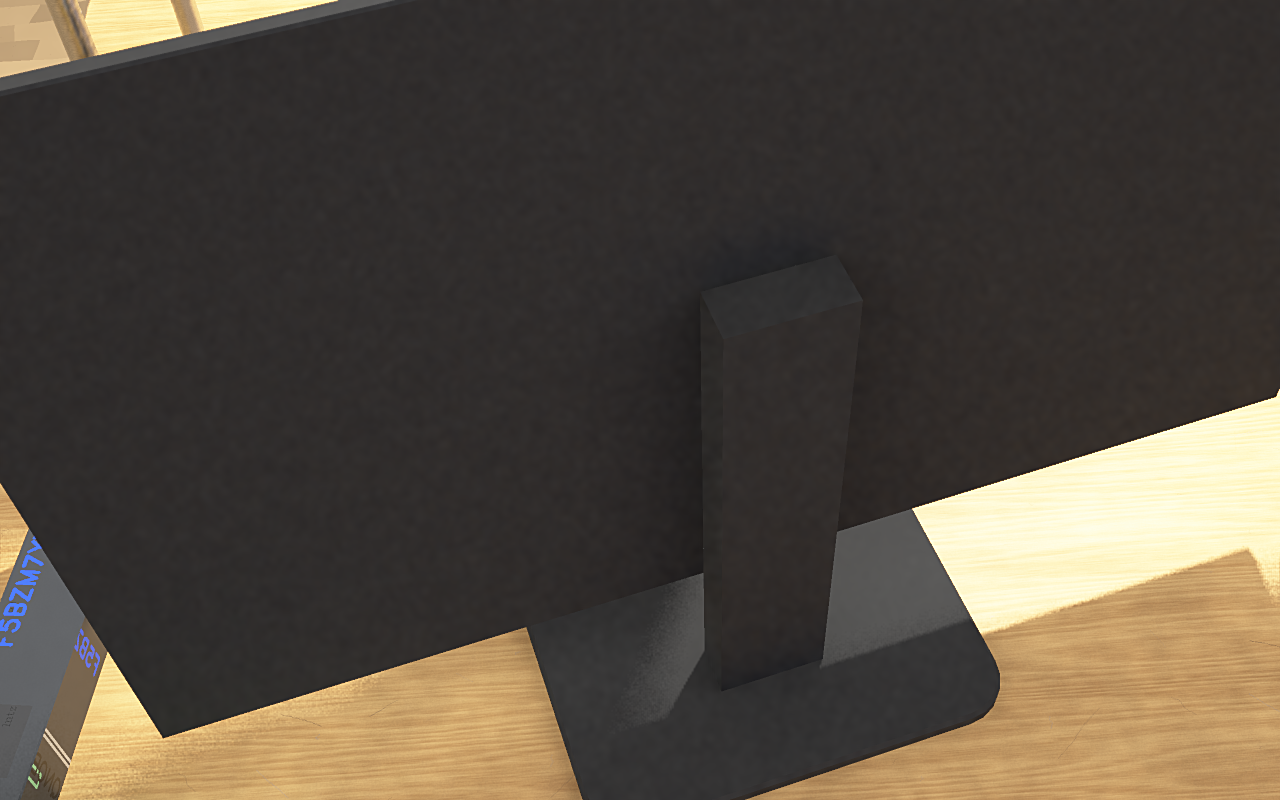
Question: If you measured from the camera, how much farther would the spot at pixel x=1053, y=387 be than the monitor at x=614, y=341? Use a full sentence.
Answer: The front-to-back separation from the monitor at x=614, y=341 back to the spot at pixel x=1053, y=387 is 12.4 centimetres.

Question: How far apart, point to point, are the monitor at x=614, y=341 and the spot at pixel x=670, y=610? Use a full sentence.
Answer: Between the monitor at x=614, y=341 and the spot at pixel x=670, y=610, the distance is 25.6 centimetres.

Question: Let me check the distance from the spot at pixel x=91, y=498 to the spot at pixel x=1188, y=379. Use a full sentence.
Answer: A straight line from the spot at pixel x=91, y=498 to the spot at pixel x=1188, y=379 would be 50.1 centimetres long.

